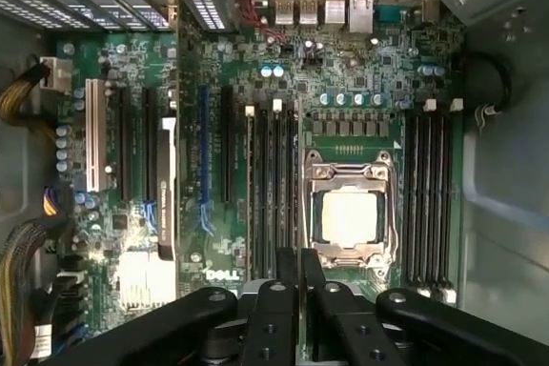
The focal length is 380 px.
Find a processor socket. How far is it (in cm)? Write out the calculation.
Location: (350, 202)
Edges: (350, 164), (350, 266)
Apparent size = 266 - 164 = 102 px
Physical size ≈ 8.1 cm
Distance from the camera = focal length × physical size / apparent size = 380 × 8.1 / 102 = 30.2 cm
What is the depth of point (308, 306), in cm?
11.4
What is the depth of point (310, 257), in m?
0.140
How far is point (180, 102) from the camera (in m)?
0.226
